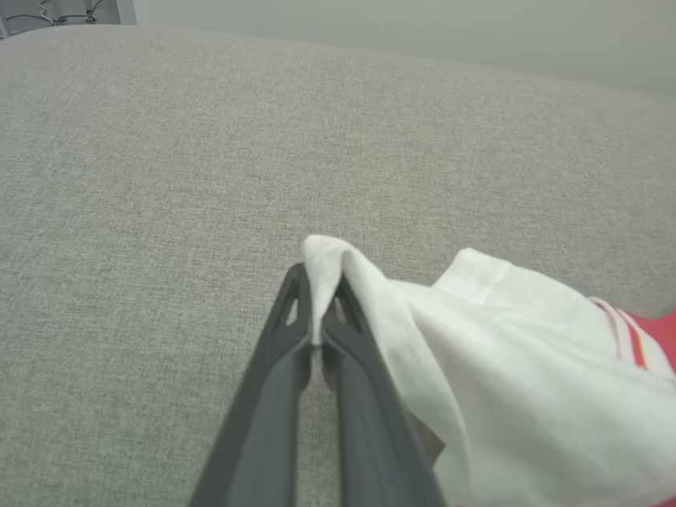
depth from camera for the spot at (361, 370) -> 0.072 meters
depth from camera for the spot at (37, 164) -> 0.201 meters
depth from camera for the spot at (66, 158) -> 0.207 meters
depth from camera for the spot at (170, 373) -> 0.145 meters
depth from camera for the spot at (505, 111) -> 0.316 meters
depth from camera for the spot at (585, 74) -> 0.627 meters
